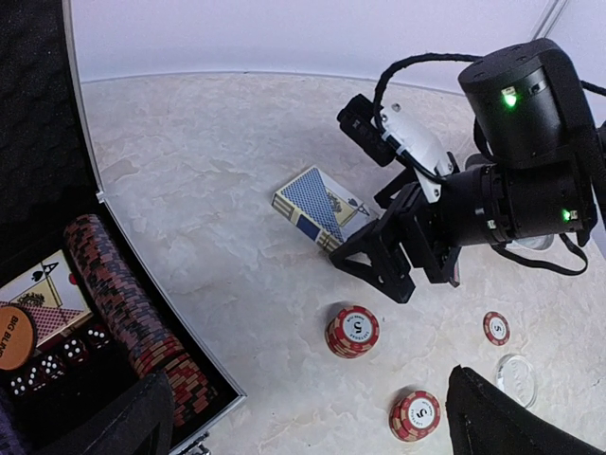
Query: Out of point (325,285) and point (26,356), which one is the farther away?
Result: point (325,285)
Query: Which one is more distant from the lens: point (104,287) or point (138,81)?
Result: point (138,81)
Query: Which sits in front relative to the camera, point (454,24) or point (88,210)?
Result: point (88,210)
Query: Give me the depth of point (450,241). (in inches) Roughly is fine. Leave out the unit.
Result: 9
Query: Estimate how far point (88,210) lies from point (104,287) in the physical scene. (in inches) Roughly is fine. Leave out the unit.
Result: 3
Query: So how far is point (26,356) from point (454,24)? (in inches) Roughly is fine. Leave out the unit.
Result: 31
